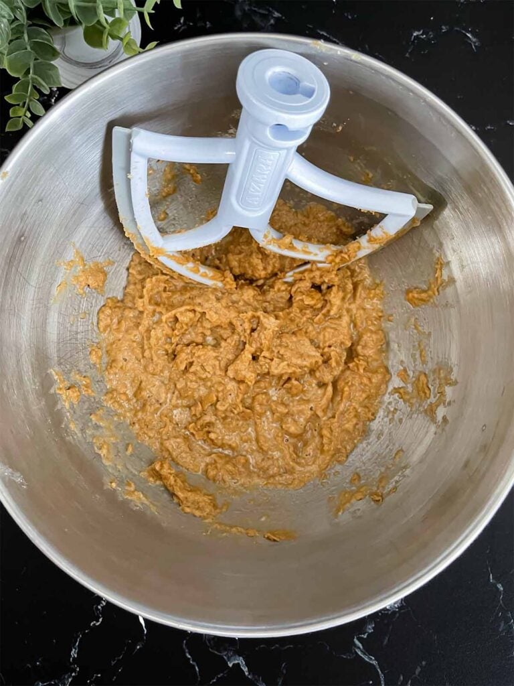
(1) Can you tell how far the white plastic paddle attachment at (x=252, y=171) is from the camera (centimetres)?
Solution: ~39.0 centimetres
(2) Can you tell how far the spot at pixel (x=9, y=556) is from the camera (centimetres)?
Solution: ~46.0 centimetres
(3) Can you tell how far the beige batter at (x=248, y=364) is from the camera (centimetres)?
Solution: ~45.2 centimetres
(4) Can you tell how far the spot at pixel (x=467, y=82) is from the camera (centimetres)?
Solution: ~47.7 centimetres
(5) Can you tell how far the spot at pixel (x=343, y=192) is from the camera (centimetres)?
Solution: ~41.0 centimetres
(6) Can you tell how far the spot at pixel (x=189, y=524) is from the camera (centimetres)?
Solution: ~43.1 centimetres
